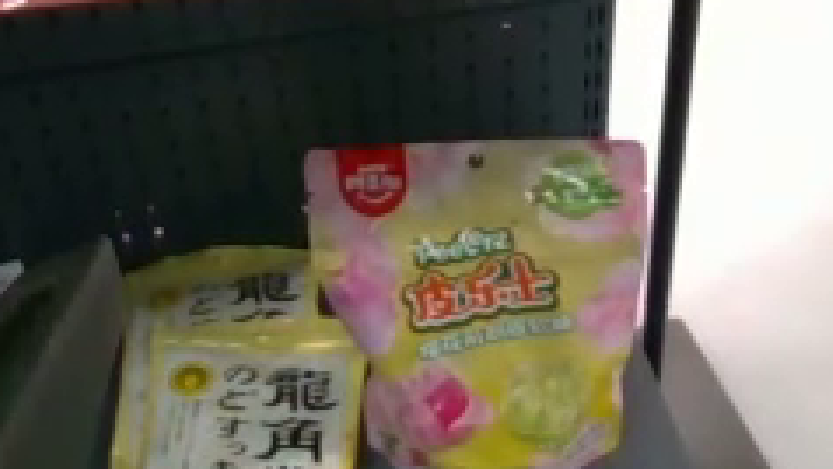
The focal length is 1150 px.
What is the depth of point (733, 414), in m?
1.322
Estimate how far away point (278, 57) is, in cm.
71.5
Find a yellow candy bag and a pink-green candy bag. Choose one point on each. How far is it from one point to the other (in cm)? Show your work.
Yellow candy bag: pixel (243, 446), depth ≈ 66.4 cm
Pink-green candy bag: pixel (481, 320), depth ≈ 60.5 cm
Difference across the image ≈ 15.6 cm
Depth difference = 66.4 − 60.5 = 5.9 cm
Distance = √(difference across the image² + depth difference²) = √(15.6² + 5.9²) = 16.7 cm
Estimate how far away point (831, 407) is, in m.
1.340
